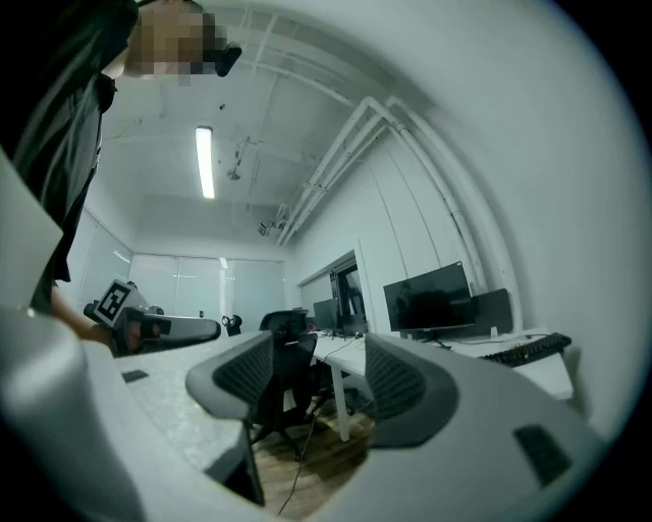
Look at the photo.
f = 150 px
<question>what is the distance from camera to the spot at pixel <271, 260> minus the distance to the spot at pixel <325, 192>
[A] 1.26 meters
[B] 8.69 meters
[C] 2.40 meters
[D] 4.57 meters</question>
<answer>A</answer>
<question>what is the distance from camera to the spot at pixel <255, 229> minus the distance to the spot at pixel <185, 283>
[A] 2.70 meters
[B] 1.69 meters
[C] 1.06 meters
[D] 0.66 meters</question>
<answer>C</answer>
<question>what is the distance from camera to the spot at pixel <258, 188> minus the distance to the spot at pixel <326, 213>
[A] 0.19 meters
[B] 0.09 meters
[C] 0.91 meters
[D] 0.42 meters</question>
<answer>D</answer>
